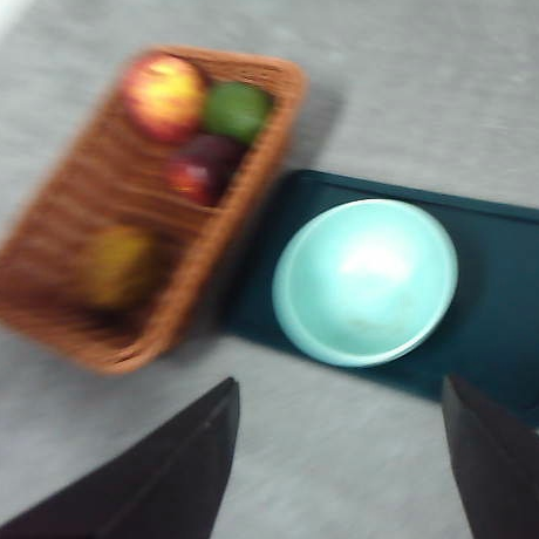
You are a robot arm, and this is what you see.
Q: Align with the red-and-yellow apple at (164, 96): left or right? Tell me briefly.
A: The red-and-yellow apple at (164, 96) lies to the gripper's left.
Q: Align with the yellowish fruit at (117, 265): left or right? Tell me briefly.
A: The yellowish fruit at (117, 265) lies to the gripper's left.
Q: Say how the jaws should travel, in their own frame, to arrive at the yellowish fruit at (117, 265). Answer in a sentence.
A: The gripper should go 17.2 cm left, 7.6 cm down and 28.2 cm forward.
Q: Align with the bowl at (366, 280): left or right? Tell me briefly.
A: The bowl at (366, 280) lies to the gripper's right.
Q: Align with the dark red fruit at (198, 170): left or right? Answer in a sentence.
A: The dark red fruit at (198, 170) lies to the gripper's left.
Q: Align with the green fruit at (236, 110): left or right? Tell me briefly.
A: The green fruit at (236, 110) lies to the gripper's left.
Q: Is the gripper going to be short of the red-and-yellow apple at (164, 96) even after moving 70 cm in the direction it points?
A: no
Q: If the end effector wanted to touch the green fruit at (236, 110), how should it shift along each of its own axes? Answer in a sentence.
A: Move the gripper 8.8 cm left, 3.3 cm up and 36.8 cm forward.
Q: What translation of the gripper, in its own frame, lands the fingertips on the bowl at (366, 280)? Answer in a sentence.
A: The gripper should go 2.1 cm right, 8.9 cm down and 28.1 cm forward.
